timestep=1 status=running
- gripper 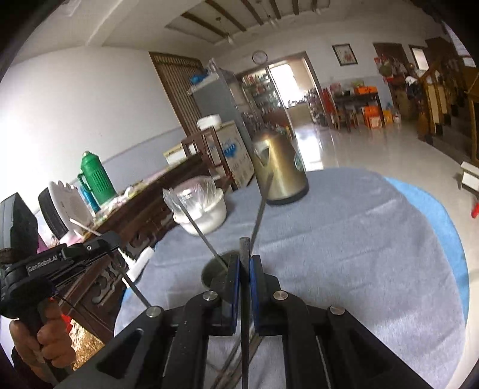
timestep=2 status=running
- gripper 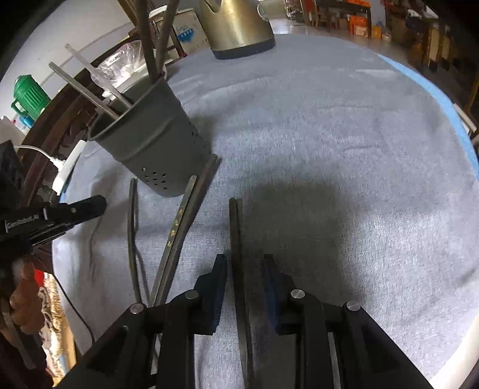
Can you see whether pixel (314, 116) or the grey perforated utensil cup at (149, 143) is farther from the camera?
pixel (314, 116)
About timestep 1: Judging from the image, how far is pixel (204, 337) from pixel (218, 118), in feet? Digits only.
9
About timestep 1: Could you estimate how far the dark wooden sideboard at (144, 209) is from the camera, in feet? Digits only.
2
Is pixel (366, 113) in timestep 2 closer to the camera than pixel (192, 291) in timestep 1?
Yes.
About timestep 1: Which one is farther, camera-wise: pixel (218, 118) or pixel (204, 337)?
pixel (218, 118)
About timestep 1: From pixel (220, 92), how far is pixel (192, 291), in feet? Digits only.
10
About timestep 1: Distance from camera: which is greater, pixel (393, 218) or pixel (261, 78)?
pixel (261, 78)
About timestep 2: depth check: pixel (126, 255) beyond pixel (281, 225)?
Yes.
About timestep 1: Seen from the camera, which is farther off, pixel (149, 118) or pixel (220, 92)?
pixel (220, 92)
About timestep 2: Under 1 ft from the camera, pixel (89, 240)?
Yes.
